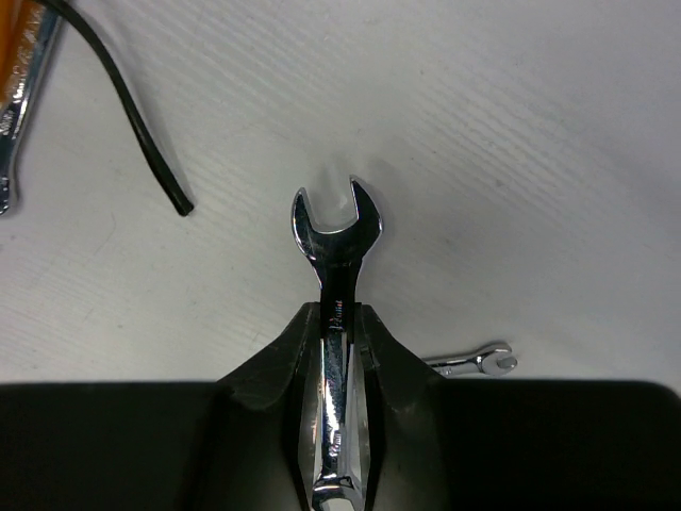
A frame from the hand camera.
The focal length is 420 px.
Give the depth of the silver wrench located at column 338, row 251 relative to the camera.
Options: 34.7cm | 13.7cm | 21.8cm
13.7cm
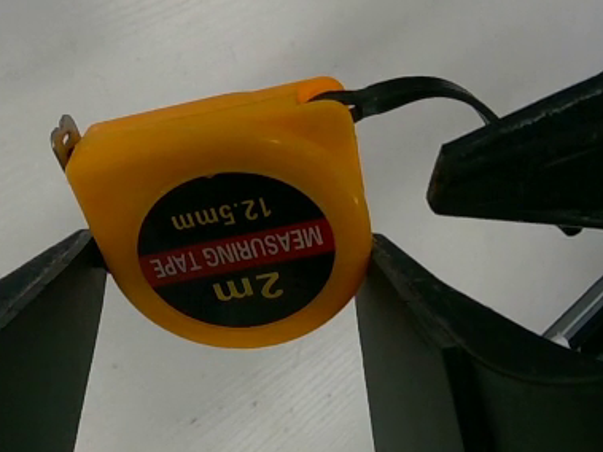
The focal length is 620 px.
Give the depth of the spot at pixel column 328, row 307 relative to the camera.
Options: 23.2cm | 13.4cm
13.4cm
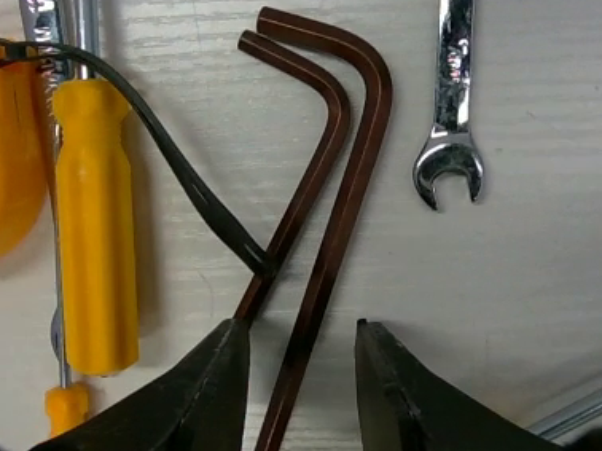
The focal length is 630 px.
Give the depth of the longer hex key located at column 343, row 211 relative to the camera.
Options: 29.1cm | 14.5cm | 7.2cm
14.5cm
